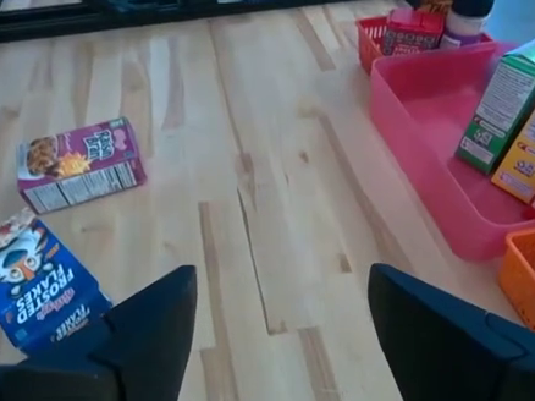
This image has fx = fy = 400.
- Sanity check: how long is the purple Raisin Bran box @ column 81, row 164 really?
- I make the purple Raisin Bran box @ column 81, row 164 about 118 millimetres.
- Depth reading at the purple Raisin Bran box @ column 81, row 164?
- 404 millimetres or so.
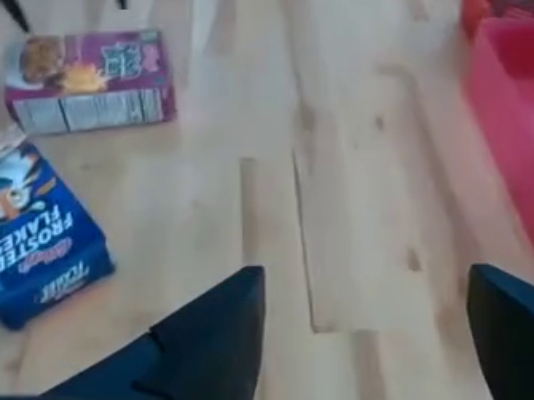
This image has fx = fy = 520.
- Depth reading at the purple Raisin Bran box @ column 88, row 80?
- 395 millimetres or so.
